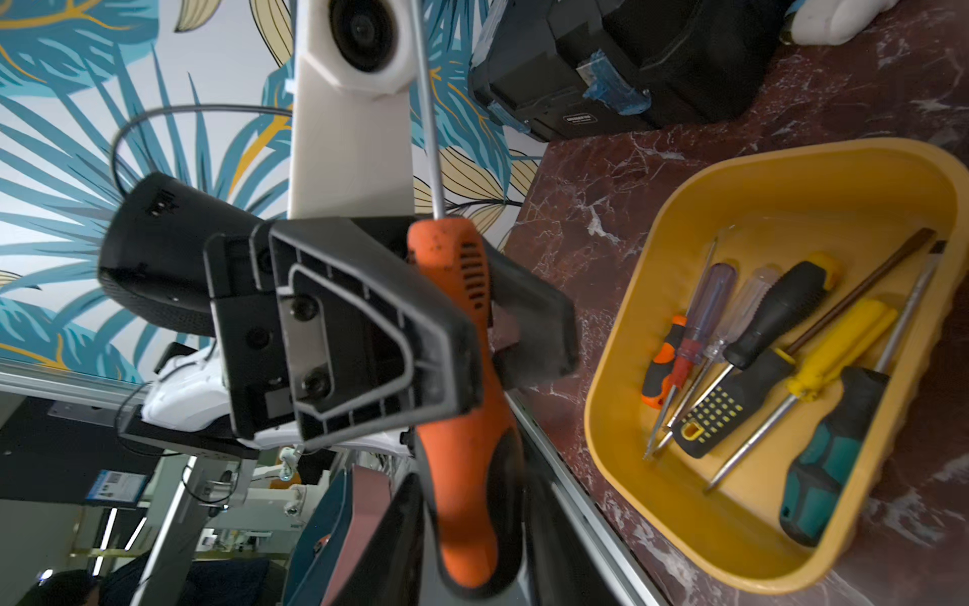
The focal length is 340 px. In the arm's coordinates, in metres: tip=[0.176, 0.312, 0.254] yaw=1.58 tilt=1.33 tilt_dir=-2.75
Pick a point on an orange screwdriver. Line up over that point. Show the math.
Orange screwdriver: pixel (471, 472)
Where the gripper would land: (811, 540)
Gap right in the picture ≈ 0.024 m (as if seen from straight overhead; perspective puts the point's pixel left of the landing spot)
Gap up in the picture ≈ -0.002 m
Picture right, in the arm's axes = (cos(yaw), sin(yaw)) = (cos(1.58), sin(1.58)) = (-0.009, 1.000)
Picture up, in the arm's axes = (-sin(yaw), cos(yaw)) = (-1.000, -0.009)
Move = gap right × picture right + gap up × picture up = 0.024 × (-0.009, 1.000) + (-0.002) × (-1.000, -0.009) = (0.002, 0.024) m
New position = tip + move = (0.176, 0.312) + (0.002, 0.024) = (0.178, 0.336) m
Distance to move = √(0.002² + 0.024²) = 0.024 m
Lined up to begin with (within 0.02 m)? 0.024 ≥ 0.02, so no
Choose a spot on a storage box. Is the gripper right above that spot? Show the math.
Storage box: pixel (603, 419)
Where the gripper would land: (811, 540)
Gap right in the picture ≈ -0.100 m
Gap up in the picture ≈ 0.087 m
Picture right, in the arm's axes = (cos(yaw), sin(yaw)) = (cos(1.58), sin(1.58)) = (-0.009, 1.000)
Picture up, in the arm's axes = (-sin(yaw), cos(yaw)) = (-1.000, -0.009)
Move = gap right × picture right + gap up × picture up = -0.100 × (-0.009, 1.000) + 0.087 × (-1.000, -0.009) = (-0.086, -0.101) m
New position = tip + move = (0.176, 0.312) + (-0.086, -0.101) = (0.090, 0.211) m
Distance to move = √((-0.086)² + (-0.101)²) = 0.133 m
Lined up (within 0.02 m)? 0.133 ≥ 0.02, so no
